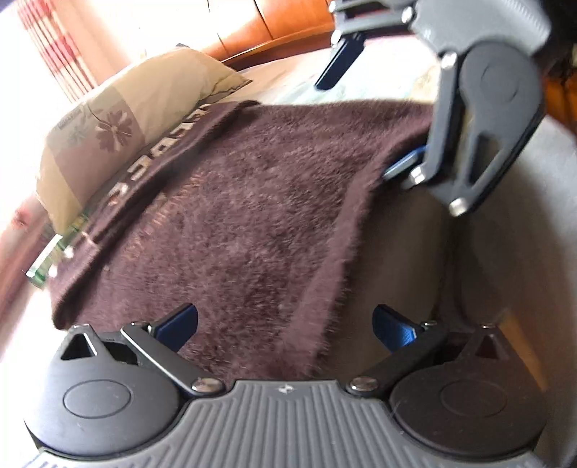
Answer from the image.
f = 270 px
Quick one: the surface at (76, 319) or the surface at (197, 344), which is farther out from the camera? surface at (76, 319)
What is the distance between the camera and the surface at (307, 85) in millimetres? 424
Would you say the surface at (415, 344) or the surface at (92, 192) is farther from the camera? surface at (92, 192)
Which one is closer to the lens, the surface at (189, 30) or the surface at (445, 193), in this image? surface at (445, 193)
